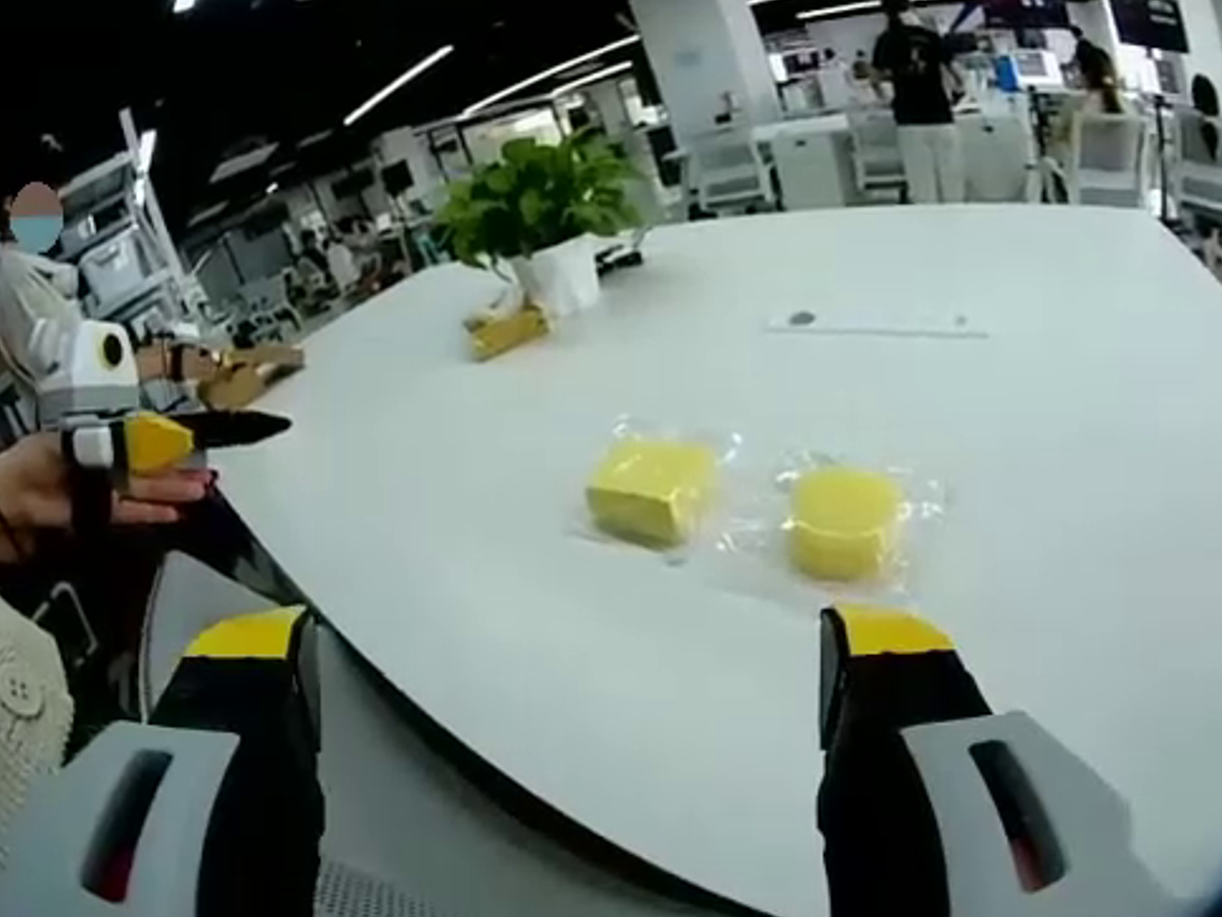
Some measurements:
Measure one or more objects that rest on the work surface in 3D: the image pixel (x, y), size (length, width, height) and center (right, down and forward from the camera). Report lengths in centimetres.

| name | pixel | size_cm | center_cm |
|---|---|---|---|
| yellow box | [844, 521] | [7.5, 6.5, 4.1] | [16.2, 5.1, 34.0] |

